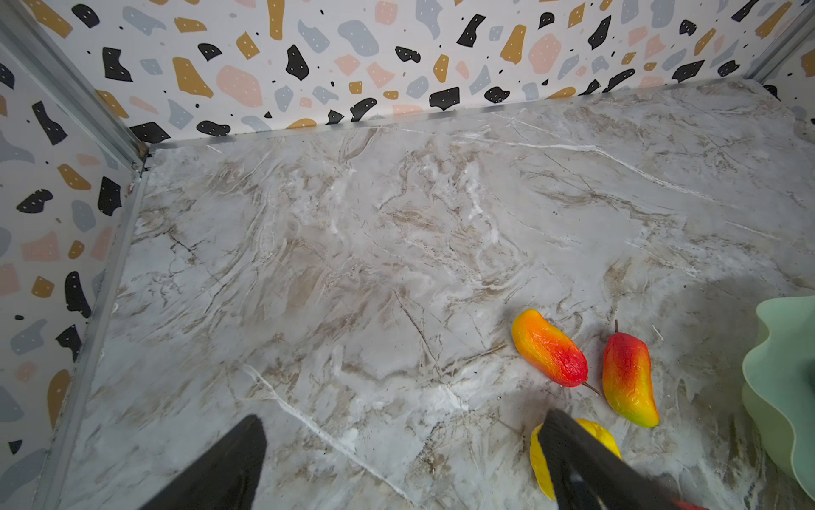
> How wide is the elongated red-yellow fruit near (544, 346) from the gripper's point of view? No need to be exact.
4 cm, roughly.
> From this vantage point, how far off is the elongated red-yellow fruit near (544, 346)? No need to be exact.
28 cm, roughly.
